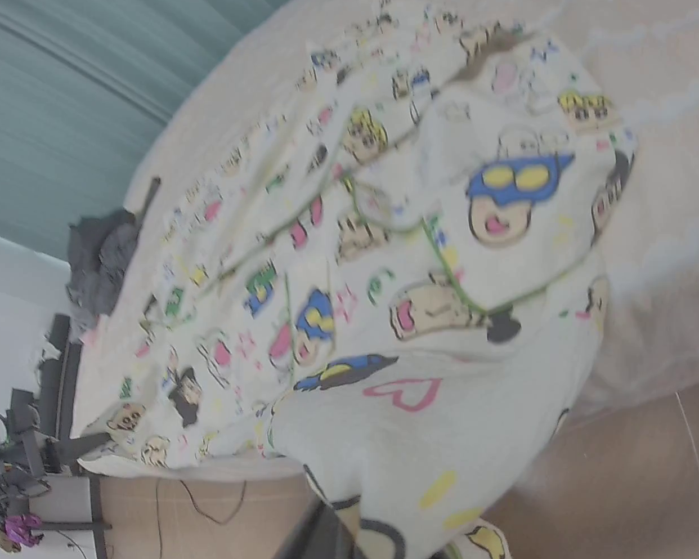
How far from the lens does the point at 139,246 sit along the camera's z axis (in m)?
0.631

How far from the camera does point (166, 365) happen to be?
312mm

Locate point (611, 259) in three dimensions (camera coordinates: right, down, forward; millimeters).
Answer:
(127, -14, 113)

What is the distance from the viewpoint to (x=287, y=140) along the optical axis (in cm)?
32.1

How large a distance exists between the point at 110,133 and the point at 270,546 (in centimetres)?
213.3

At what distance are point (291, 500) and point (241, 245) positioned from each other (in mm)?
688

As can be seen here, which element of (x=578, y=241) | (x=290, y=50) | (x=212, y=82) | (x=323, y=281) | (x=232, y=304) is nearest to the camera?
(x=578, y=241)

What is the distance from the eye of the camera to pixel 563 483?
0.341 meters

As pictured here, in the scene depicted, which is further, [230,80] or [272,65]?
[230,80]

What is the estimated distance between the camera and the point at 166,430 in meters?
0.295

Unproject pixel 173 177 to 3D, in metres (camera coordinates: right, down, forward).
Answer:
(-0.440, -0.265, 0.655)

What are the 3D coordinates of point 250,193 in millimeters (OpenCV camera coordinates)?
(-111, -98, 318)

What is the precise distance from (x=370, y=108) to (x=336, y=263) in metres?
0.137

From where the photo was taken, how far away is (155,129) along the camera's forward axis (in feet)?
4.677

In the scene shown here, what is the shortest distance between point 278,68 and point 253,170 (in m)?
0.323

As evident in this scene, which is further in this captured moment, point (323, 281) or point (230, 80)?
point (230, 80)

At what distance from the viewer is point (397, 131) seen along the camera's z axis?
21.9cm

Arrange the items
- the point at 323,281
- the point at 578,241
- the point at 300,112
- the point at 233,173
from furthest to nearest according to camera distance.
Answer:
the point at 233,173 → the point at 300,112 → the point at 323,281 → the point at 578,241

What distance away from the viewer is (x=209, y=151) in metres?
0.527

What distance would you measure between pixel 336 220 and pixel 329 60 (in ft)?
0.849

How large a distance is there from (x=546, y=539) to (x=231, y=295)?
1.989 ft

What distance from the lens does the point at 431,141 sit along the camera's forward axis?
0.624 ft

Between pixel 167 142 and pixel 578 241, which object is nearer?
pixel 578 241
